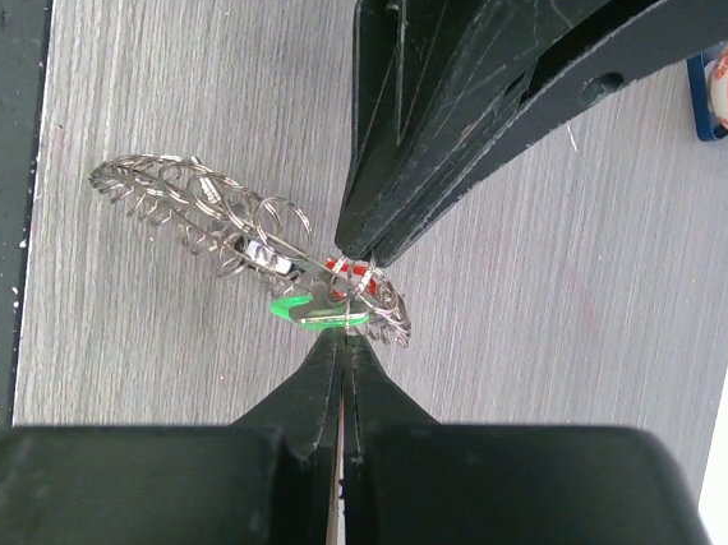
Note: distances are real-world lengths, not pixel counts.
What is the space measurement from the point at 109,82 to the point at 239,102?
0.222 ft

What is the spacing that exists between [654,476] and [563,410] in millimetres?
469

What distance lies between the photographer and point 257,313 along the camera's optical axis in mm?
307

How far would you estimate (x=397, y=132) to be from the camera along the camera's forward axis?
0.134m

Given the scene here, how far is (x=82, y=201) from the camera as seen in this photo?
254 mm

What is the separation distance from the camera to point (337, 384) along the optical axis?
0.324 feet

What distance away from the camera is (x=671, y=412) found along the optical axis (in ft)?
1.780

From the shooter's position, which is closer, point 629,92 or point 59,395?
point 59,395

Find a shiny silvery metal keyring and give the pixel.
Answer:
(184, 206)

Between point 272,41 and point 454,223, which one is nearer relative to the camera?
point 272,41

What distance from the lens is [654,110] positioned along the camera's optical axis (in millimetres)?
464

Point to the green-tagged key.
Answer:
(303,310)

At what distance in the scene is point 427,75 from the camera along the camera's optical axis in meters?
0.129

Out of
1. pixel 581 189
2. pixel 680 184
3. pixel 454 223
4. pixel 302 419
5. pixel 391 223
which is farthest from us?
pixel 680 184

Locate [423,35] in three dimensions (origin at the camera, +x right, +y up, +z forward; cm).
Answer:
(1.5, 6.2, 13.1)

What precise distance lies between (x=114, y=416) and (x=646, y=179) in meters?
0.480

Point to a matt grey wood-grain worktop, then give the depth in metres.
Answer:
(171, 77), 0.267 metres

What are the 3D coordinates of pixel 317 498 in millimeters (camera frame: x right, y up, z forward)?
(-5, -24, 53)

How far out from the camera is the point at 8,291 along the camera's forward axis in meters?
0.243

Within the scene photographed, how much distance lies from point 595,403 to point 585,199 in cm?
19.6
